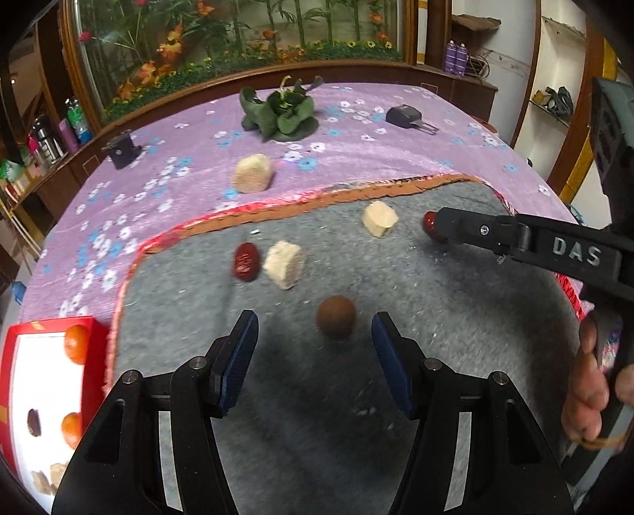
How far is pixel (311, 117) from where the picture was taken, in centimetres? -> About 33.1 centimetres.
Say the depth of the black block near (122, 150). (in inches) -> Close to 13.0 inches.
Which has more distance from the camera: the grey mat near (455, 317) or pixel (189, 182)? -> pixel (189, 182)
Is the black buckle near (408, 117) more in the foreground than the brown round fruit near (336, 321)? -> no
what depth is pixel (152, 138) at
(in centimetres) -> About 41.9 centimetres.
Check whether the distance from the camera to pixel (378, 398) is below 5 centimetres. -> no
